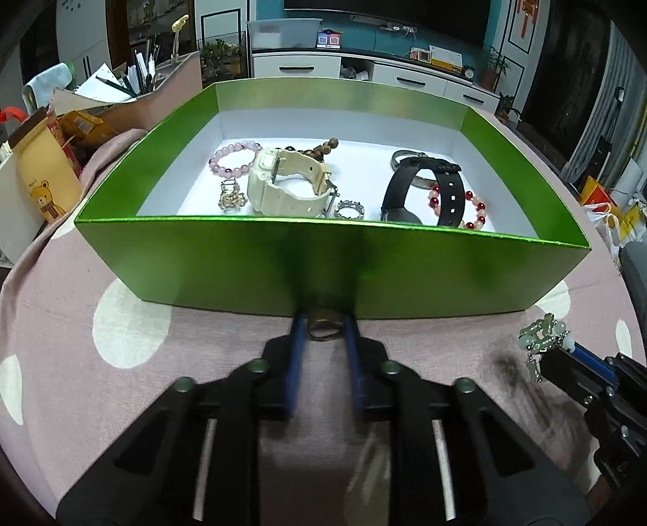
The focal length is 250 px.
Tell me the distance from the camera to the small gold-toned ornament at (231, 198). 16.6 centimeters
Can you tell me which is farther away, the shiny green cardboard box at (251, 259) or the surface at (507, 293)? the surface at (507, 293)
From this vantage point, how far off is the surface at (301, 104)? 21.3 centimeters
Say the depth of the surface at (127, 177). 10.5 centimeters
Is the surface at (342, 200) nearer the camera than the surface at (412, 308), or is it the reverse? the surface at (412, 308)
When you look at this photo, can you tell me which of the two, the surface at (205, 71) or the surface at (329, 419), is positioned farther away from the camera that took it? the surface at (205, 71)
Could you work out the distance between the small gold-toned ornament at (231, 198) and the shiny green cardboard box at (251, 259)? 9.8 centimeters
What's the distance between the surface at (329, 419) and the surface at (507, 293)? 11.7 centimeters
